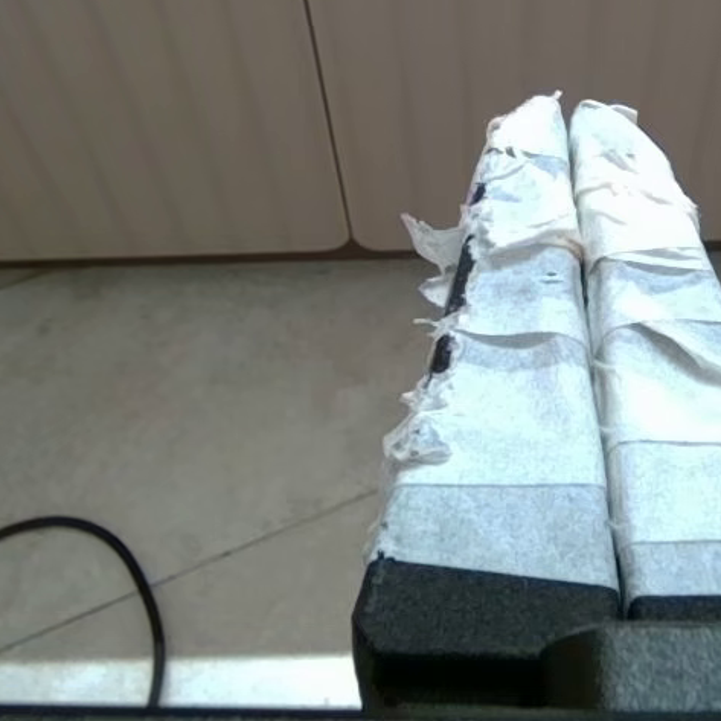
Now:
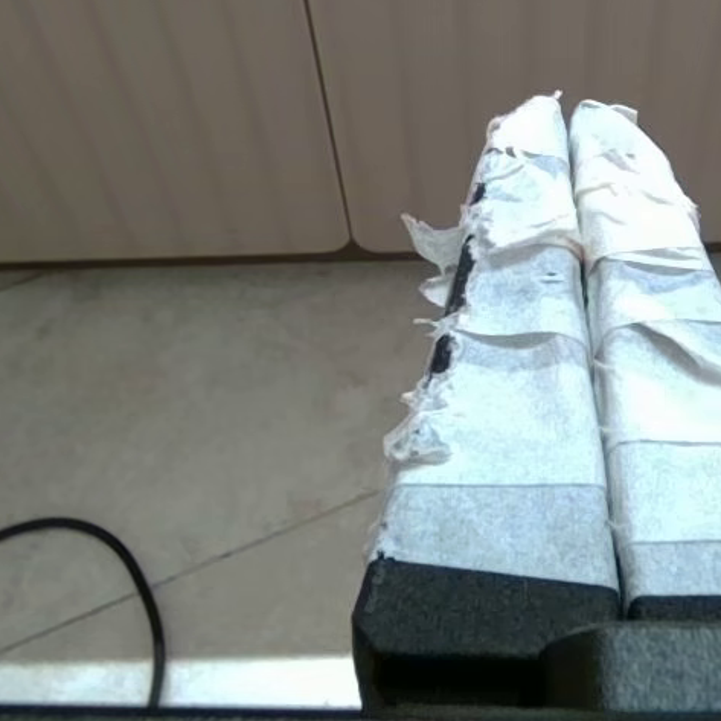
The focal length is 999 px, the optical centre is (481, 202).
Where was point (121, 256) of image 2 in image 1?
[120, 255]
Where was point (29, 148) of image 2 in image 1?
[29, 147]
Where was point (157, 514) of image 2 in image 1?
[157, 513]
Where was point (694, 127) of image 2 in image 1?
[693, 127]
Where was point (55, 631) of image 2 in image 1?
[55, 630]
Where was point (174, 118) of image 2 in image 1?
[173, 117]
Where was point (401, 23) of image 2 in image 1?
[400, 22]
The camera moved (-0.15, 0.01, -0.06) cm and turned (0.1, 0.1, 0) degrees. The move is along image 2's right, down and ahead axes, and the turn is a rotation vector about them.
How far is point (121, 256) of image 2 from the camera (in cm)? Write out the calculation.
Same point in image 1: (120, 255)
Lens distortion: small
With the camera's turn undone = (120, 255) rotated by (-0.1, -0.1, 0) degrees = (118, 257)
Disparity in x = 118 - 121 = -3 px, too small to triangulate
Estimated depth ≈ 90.4 cm
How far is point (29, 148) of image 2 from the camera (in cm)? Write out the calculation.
Same point in image 1: (29, 147)
Lens distortion: small
With the camera's turn undone = (29, 147) rotated by (-0.1, -0.1, 0) degrees = (27, 149)
Disparity in x = 27 - 29 = -2 px, too small to triangulate
Estimated depth ≈ 78.8 cm
